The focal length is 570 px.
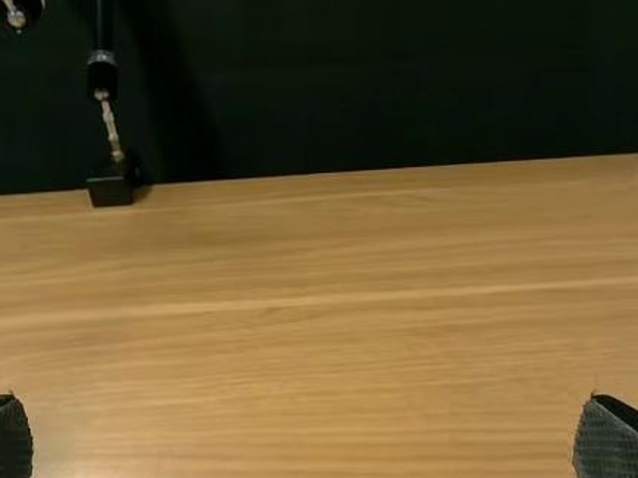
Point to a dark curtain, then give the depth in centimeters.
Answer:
(429,12), 68.7 centimeters

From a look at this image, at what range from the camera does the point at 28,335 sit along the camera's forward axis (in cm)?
44.4

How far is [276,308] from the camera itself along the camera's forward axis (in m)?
0.457

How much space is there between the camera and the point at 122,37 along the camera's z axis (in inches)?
27.77

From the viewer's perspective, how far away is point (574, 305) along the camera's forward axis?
44.0 cm

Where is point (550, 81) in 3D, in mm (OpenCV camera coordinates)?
(296, -202, 728)

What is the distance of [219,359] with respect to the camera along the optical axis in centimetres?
41.0

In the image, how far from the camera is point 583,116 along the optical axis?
2.464ft

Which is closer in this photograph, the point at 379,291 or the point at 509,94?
the point at 379,291

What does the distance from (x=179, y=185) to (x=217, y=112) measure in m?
0.147

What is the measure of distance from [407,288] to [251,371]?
148 millimetres

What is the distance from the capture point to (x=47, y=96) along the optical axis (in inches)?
29.36

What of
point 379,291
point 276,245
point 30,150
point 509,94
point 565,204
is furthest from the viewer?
point 30,150

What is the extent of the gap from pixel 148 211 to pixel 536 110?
0.508 m

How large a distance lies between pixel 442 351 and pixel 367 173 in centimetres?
29.3

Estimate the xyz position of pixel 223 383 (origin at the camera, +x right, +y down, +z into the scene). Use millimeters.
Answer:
(-65, 99, 391)

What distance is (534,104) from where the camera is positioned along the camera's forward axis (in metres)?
0.744

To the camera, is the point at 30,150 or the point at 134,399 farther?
the point at 30,150
